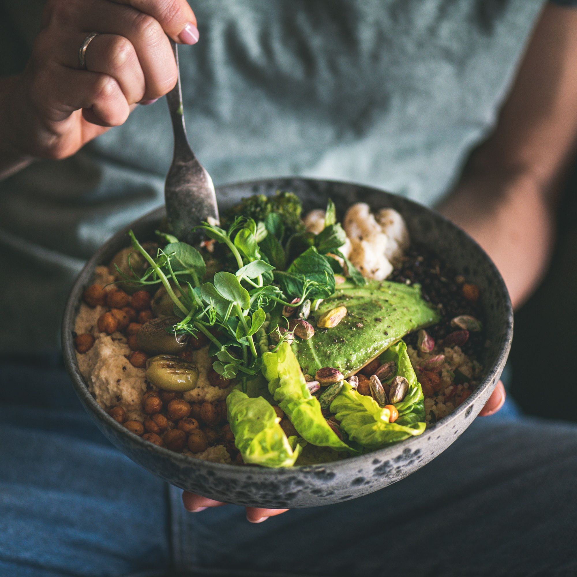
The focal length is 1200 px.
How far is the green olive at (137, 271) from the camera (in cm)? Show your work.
Opposite edges: (151, 241), (151, 295)
Physical size ≈ 2.6 cm
Apparent size = 295 − 241 = 54 px
Depth = focal length × physical size / apparent size = 1200 × 2.6 / 54 = 57.8 cm
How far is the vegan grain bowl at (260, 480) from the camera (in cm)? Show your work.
Opposite edges: (61, 338), (512, 338)
Physical size ≈ 20.4 cm
Apparent size = 512 − 61 = 451 px
Depth = focal length × physical size / apparent size = 1200 × 20.4 / 451 = 54.3 cm
